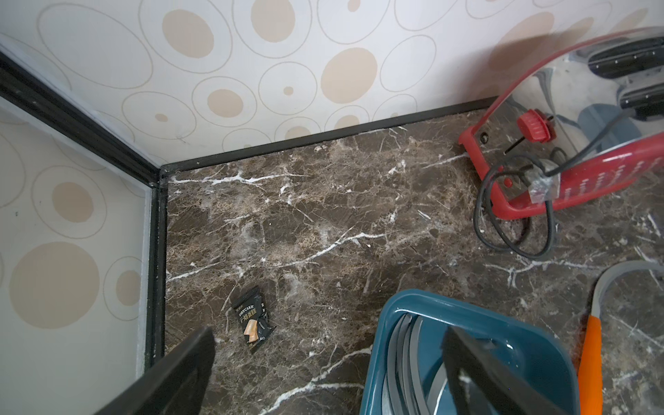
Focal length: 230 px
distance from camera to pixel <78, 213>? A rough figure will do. ~0.35 meters
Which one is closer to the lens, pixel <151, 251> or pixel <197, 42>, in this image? Pixel <197, 42>
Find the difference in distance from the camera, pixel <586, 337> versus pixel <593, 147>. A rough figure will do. ~0.11 meters
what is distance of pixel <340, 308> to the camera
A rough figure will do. ~0.38 meters
